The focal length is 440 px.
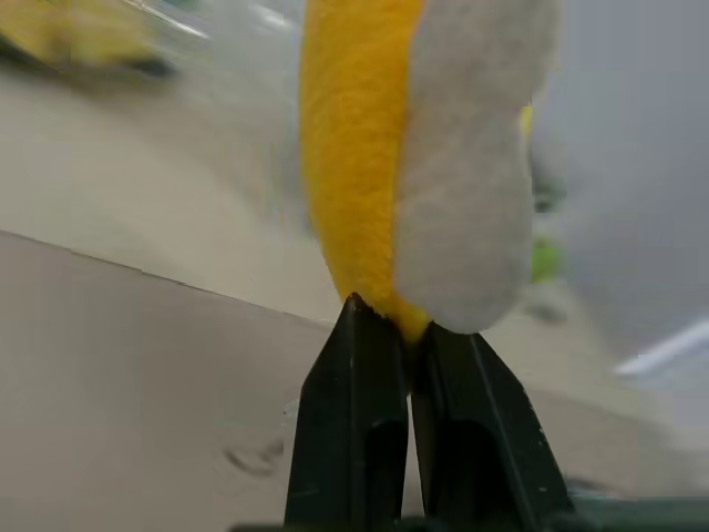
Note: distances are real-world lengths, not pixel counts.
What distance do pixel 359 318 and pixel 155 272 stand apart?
0.575 ft

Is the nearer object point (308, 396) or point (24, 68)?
point (308, 396)

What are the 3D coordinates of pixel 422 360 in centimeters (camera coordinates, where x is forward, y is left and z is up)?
(7.2, -1.1, -1.5)

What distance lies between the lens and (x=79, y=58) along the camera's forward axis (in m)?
0.259

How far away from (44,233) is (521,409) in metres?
0.203

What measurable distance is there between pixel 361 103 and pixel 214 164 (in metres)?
0.266

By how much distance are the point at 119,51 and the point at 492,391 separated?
307mm

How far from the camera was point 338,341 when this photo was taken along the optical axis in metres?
0.070

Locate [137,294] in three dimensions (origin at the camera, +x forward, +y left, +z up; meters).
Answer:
(0.202, 0.100, -0.013)

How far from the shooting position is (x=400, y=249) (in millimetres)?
66

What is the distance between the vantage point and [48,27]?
0.231 m

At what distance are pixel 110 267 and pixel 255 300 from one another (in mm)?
79

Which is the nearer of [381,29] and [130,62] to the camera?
[381,29]

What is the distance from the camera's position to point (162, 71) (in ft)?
0.972

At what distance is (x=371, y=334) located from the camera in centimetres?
7.0

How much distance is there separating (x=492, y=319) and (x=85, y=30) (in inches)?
11.25

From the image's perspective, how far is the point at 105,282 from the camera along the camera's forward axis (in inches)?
7.64

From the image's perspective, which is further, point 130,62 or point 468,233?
point 130,62

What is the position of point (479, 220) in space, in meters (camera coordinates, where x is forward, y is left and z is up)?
(0.061, -0.017, 0.006)

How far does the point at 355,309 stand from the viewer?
7.4cm

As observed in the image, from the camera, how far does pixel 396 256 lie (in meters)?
0.067
